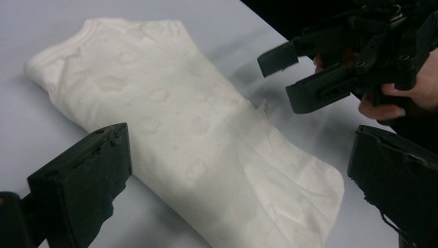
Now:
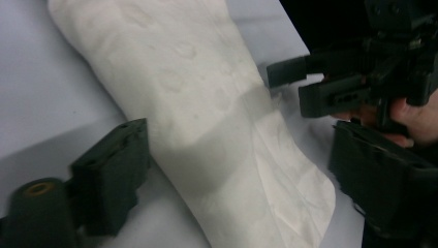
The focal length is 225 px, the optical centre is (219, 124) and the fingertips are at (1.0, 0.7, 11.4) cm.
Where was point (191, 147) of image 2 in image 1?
[173, 173]
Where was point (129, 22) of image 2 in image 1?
[107, 91]
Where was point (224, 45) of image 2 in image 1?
[196, 77]
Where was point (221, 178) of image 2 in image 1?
[204, 192]
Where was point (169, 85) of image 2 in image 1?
[147, 129]
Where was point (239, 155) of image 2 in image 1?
[221, 169]
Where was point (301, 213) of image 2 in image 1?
[302, 205]
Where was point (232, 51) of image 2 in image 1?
[205, 79]
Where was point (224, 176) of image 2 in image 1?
[207, 190]
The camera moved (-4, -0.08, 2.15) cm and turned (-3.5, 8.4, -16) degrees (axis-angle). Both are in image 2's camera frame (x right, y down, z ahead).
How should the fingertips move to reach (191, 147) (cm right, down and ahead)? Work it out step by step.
In image 1: (173, 173)
Lens distortion: small
Without the rotation = (173, 173) rotated by (3.5, -8.4, 16) degrees = (128, 141)
Parallax in x = 128 − 191 = -63 px
Pixels from centre = 128 − 219 = -91 px
Depth = (focal length × move right − pixels from centre × move ahead) / parallax = (225 × (-4) − (-91) × 2.15) / (-63) = (-900 − (-195.65)) / (-63) = -704.35 / (-63) = 11.2 cm
Right of the camera = (x − centre x) × depth / focal length = (191 − 219) × 11.2 / 225 = -1.4 cm
Down from the camera = (y − centre y) × depth / focal length = (147 − 124) × 11.2 / 225 = 1.1 cm
From the fingertips = (right, down, depth) − fingertips = (-1.4, 1.1, 11.2) − (1.0, 0.7, 11.4) = (-2.4, 0.4, -0.2) cm
Between the fingers? maybe
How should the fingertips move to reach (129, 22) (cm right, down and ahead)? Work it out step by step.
In image 1: (107, 91)
Lens distortion: small
Without the rotation = (107, 91) rotated by (3.5, -8.4, 16) degrees = (78, 36)
Parallax in x = 78 − 129 = -51 px
Pixels from centre = 78 − 219 = -141 px
Depth = (focal length × move right − pixels from centre × move ahead) / parallax = (225 × (-4) − (-141) × 2.15) / (-51) = (-900 − (-303.15)) / (-51) = -596.85 / (-51) = 11.7 cm
Right of the camera = (x − centre x) × depth / focal length = (129 − 219) × 11.7 / 225 = -4.7 cm
Down from the camera = (y − centre y) × depth / focal length = (22 − 124) × 11.7 / 225 = -5.3 cm
From the fingertips = (right, down, depth) − fingertips = (-4.7, -5.3, 11.7) − (1.0, 0.7, 11.4) = (-5.7, -6.0, 0.3) cm
Between the fingers? no
